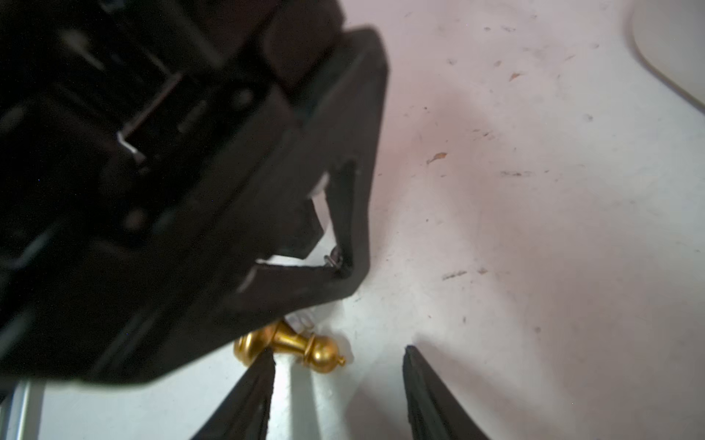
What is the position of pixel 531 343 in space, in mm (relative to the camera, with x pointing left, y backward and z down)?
(-72, -93, 44)

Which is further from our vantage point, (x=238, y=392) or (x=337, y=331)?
(x=337, y=331)

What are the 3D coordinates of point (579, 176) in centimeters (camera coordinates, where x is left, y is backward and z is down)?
(-10.8, -11.1, -1.8)

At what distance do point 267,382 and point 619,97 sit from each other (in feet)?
0.65

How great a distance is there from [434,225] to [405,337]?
49 mm

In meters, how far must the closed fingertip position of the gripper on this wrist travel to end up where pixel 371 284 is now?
0.03

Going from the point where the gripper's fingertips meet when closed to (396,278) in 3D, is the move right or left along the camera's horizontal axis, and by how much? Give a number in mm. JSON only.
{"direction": "right", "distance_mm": 24}

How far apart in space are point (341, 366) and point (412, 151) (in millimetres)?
103

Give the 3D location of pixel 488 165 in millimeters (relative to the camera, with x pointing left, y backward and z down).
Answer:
(-73, -122, -25)

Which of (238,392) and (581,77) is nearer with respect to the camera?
(238,392)

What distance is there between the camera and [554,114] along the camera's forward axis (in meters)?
0.12

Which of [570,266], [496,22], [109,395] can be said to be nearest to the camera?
[570,266]

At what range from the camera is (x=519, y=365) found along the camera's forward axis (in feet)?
0.30

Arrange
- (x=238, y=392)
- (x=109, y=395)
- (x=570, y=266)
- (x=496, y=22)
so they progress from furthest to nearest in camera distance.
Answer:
(x=496, y=22)
(x=109, y=395)
(x=570, y=266)
(x=238, y=392)

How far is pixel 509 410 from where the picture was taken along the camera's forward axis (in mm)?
87

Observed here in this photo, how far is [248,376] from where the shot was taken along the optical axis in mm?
78

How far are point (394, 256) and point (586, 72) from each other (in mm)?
137

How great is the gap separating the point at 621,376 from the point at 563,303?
2.5cm

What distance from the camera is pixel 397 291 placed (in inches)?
4.30

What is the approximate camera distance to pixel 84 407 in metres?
0.12

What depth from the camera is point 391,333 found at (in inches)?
4.09

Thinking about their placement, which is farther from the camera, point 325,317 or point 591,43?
point 591,43

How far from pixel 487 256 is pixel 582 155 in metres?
0.07

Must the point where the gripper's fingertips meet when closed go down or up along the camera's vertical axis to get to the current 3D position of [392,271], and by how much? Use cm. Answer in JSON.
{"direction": "up", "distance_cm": 2.8}

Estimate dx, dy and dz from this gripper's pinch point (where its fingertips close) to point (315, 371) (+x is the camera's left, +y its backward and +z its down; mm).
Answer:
(11, -8, 9)

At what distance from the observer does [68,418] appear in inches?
4.73

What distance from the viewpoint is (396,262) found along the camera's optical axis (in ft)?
0.37
